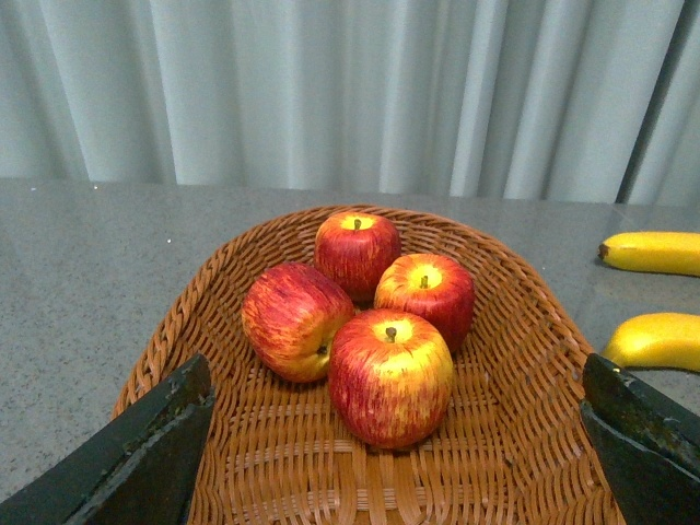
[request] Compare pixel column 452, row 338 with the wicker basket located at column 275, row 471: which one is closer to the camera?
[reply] the wicker basket located at column 275, row 471
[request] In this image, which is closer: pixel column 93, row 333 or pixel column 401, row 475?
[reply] pixel column 401, row 475
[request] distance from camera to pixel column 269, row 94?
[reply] 59.8 cm
